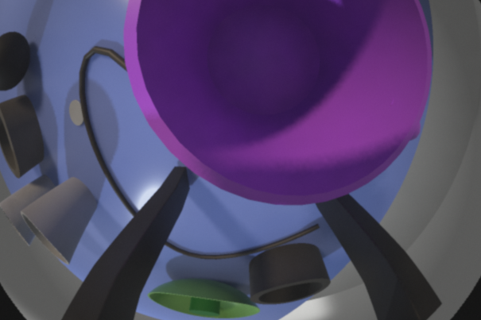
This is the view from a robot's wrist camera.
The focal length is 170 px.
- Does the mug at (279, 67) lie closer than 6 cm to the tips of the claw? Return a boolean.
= false
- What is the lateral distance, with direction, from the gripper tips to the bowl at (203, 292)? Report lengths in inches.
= left: 2.0
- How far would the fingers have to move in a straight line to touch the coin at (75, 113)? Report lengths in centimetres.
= 16.2
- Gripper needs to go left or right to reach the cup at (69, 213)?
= left
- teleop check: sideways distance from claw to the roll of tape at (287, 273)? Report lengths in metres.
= right: 0.039
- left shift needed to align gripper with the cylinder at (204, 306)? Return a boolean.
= true
